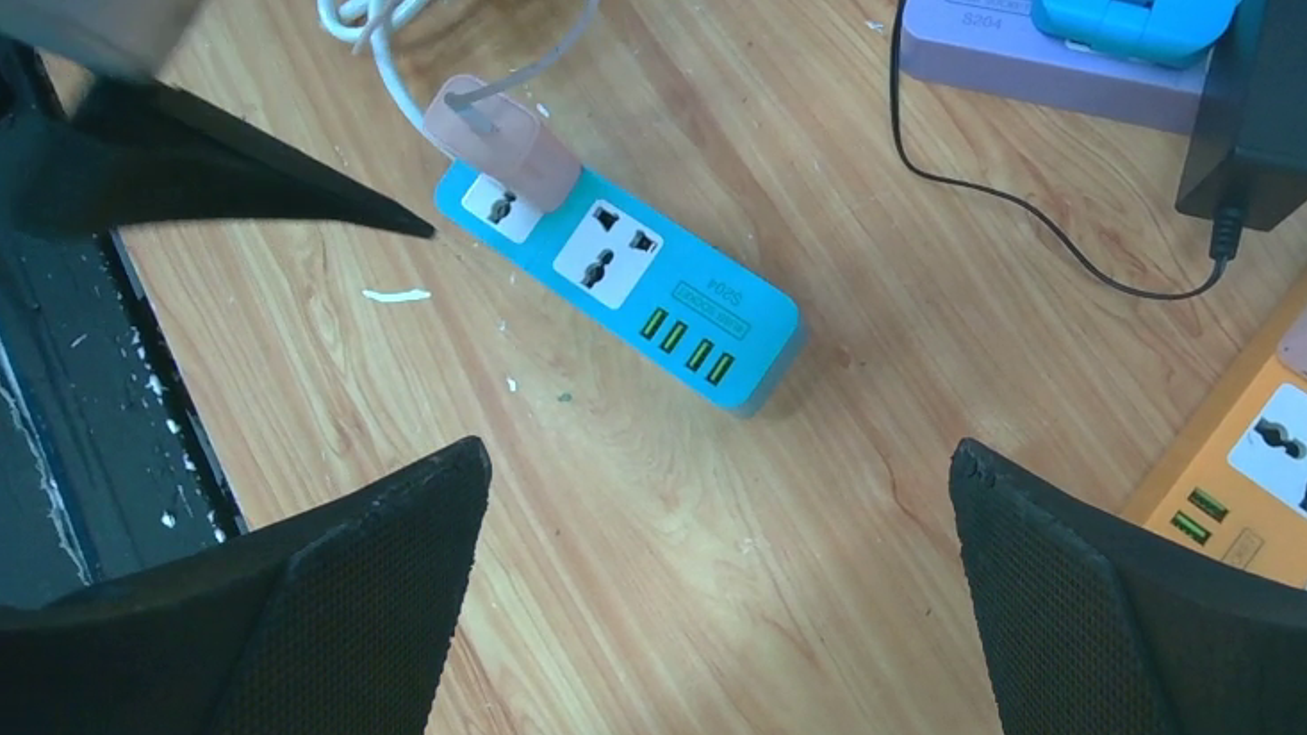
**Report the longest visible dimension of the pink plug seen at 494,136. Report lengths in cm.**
5.8 cm

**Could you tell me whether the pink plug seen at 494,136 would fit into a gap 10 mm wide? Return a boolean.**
false

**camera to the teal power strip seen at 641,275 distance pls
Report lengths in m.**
0.296 m

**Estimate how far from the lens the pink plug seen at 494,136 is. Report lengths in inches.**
10.5 in

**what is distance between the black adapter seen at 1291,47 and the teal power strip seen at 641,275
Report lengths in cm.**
22.3 cm

